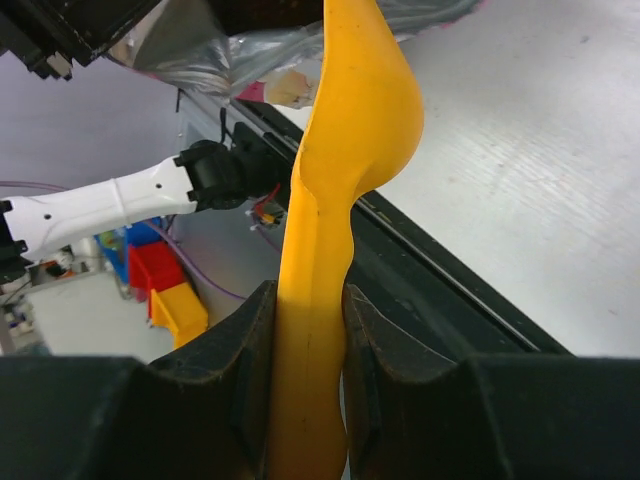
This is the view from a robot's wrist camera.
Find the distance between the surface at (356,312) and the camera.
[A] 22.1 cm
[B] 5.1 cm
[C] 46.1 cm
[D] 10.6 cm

D

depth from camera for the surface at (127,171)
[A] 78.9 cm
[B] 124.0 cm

A

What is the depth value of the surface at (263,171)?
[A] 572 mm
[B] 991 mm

A

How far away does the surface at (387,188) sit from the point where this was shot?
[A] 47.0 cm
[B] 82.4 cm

A

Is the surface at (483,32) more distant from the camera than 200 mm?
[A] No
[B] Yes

B

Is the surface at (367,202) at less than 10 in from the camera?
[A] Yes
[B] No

B

